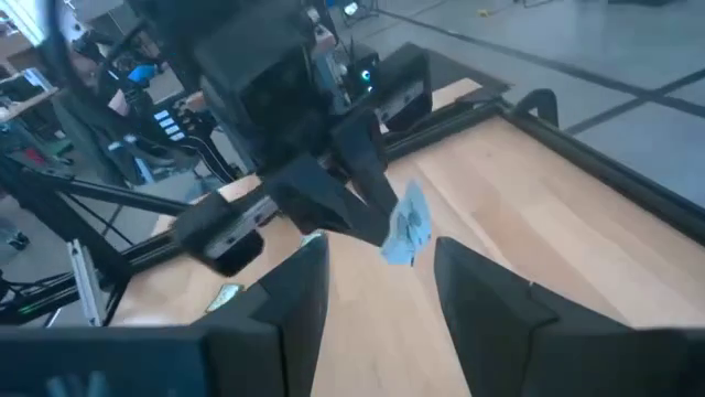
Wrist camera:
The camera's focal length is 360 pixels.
shallower of the point at 357,141 and the point at 362,287: point at 357,141
the point at 445,25 distance to camera (centimetres): 372.4
farther one between the point at 294,282 and the point at 657,268: point at 657,268
camera depth of the point at 58,347 (centimetres): 3.4
